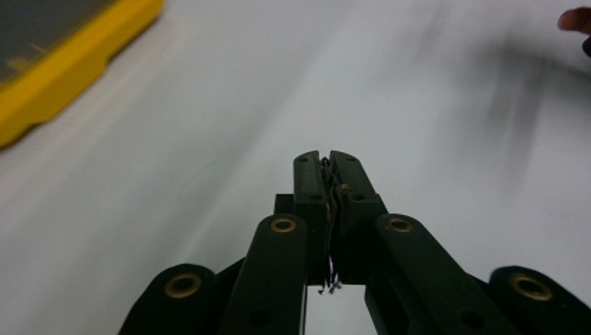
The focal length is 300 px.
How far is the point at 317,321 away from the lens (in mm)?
163

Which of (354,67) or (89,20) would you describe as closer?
(89,20)

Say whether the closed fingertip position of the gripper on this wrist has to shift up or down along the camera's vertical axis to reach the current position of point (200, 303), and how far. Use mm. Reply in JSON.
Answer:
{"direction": "down", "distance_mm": 17}

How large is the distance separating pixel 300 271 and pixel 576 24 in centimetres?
31.7

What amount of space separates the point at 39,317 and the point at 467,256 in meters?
0.240

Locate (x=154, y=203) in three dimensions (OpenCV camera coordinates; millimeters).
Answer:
(-84, 21, 179)

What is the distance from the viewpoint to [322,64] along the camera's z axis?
242 mm

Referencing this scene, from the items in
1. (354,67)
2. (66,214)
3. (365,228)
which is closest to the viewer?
(365,228)

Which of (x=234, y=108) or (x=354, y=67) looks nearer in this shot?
(x=234, y=108)

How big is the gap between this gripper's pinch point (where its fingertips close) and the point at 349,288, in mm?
88

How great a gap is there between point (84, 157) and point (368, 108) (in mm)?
195

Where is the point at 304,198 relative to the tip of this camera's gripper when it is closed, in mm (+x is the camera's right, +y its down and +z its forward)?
(-7, 1, -30)

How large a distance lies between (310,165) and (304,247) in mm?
48

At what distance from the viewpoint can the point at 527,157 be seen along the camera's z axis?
230 millimetres

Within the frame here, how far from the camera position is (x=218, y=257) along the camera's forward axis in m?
0.171

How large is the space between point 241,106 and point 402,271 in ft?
0.585

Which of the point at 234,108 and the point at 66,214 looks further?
the point at 234,108

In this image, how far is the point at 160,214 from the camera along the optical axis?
0.177m

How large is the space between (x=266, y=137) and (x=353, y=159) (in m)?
0.101

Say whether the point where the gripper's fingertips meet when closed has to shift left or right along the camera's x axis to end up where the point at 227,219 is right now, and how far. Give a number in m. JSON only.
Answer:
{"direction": "left", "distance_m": 0.050}

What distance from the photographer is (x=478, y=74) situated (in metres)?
0.261

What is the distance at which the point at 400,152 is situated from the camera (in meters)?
0.216

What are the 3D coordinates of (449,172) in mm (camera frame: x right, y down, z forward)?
(110, 3, 215)

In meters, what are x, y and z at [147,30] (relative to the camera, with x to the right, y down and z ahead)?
(-0.116, -0.108, 0.235)

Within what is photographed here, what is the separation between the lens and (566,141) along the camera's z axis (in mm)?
243

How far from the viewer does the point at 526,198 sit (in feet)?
0.703

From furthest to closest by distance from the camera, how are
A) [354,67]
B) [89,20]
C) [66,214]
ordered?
[354,67]
[89,20]
[66,214]
